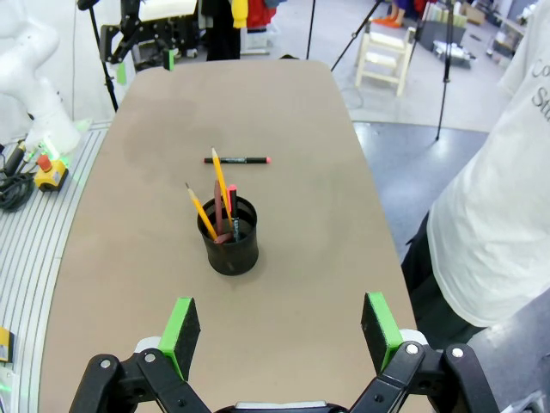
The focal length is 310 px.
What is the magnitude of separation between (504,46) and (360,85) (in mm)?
3804

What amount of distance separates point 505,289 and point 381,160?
167.4 cm

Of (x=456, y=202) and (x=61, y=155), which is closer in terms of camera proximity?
(x=456, y=202)

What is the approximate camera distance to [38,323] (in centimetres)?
52.4

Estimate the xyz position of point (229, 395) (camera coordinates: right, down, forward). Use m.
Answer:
(-0.061, 0.243, 0.372)

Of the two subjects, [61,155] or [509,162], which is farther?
[61,155]

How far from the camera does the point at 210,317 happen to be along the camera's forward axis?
438mm

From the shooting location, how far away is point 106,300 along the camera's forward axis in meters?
0.442

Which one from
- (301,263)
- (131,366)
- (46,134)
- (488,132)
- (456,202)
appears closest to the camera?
(131,366)

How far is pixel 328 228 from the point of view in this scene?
21.11 inches

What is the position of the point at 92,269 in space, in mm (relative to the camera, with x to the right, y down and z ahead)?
(-314, 93, 471)

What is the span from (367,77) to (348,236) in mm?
2667

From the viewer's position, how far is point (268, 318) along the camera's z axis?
1.445 ft

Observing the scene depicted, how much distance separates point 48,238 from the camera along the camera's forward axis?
0.652 metres

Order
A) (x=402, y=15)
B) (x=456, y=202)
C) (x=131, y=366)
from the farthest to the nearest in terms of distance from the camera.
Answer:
(x=402, y=15)
(x=456, y=202)
(x=131, y=366)

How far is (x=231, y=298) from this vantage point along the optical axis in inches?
17.99

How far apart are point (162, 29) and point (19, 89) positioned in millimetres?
517

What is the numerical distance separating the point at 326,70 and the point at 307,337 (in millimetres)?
771

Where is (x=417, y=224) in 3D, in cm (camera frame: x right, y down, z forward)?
(84.9, 4.8, 171.2)

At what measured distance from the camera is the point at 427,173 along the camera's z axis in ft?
6.469

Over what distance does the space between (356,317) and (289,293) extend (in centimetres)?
10.9

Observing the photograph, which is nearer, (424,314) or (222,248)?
(222,248)

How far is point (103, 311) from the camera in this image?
1.413 feet
